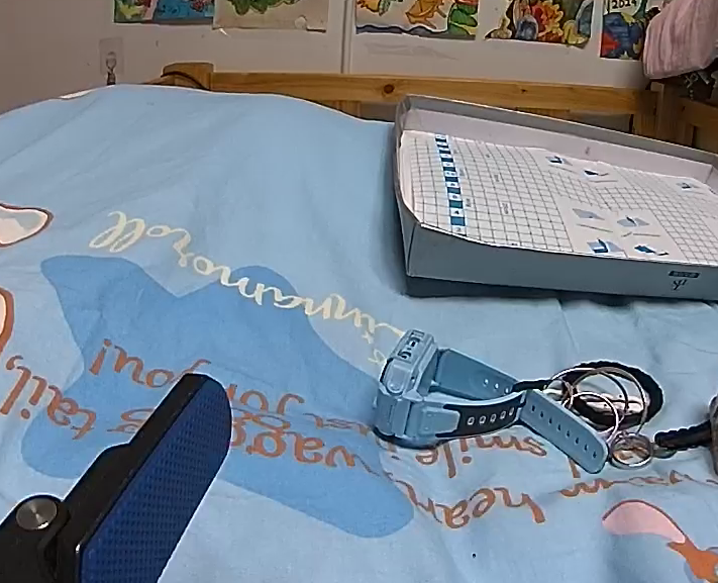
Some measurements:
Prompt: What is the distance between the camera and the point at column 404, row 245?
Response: 38.9 centimeters

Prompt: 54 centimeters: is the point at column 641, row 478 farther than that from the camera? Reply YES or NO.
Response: NO

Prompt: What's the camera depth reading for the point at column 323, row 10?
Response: 122.9 centimeters

